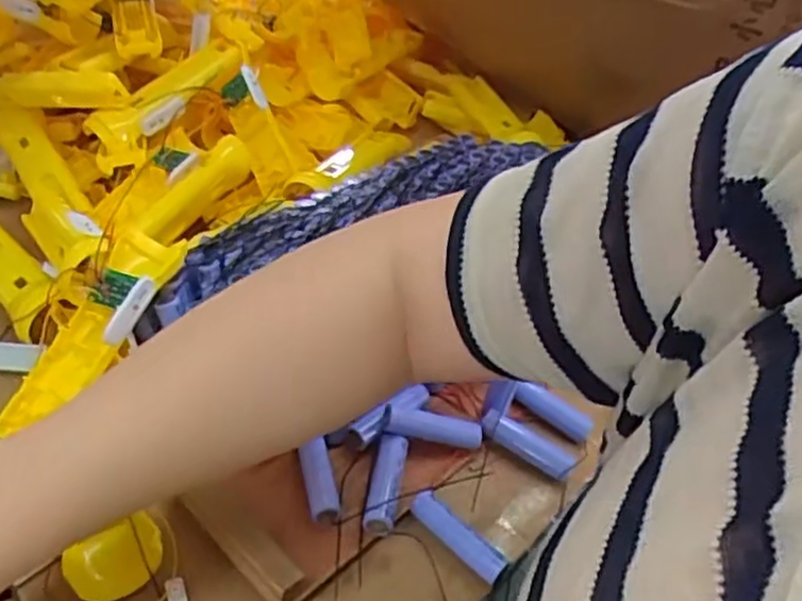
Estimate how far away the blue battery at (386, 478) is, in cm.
46.8
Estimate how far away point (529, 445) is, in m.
0.50
